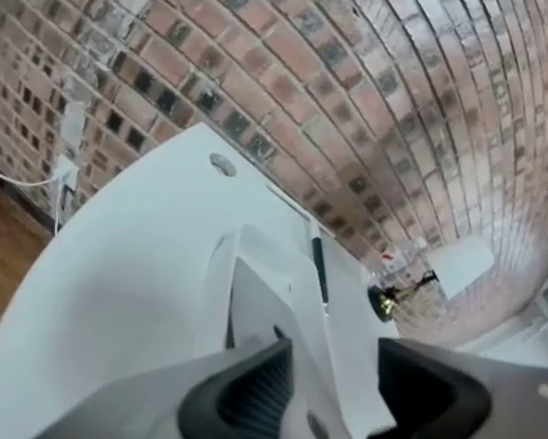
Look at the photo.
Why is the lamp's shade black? The lamp's shade is white, not black.
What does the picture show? A gripper is over a white surface holding a pale box-like object and a dark stick-like item, with a lamp and a brick wall behind.
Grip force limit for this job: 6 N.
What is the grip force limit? The grip force limit is 6 N.
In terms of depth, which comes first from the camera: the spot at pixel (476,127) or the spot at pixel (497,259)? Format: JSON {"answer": "spot at pixel (476,127)"}
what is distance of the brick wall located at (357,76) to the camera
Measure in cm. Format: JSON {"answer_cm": 31.9}
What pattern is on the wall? It has rows of bricks in mixed reddish and dark tones with pale mortar lines.
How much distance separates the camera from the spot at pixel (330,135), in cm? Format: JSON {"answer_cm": 39.5}
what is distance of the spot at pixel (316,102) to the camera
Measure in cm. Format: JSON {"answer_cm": 36.0}
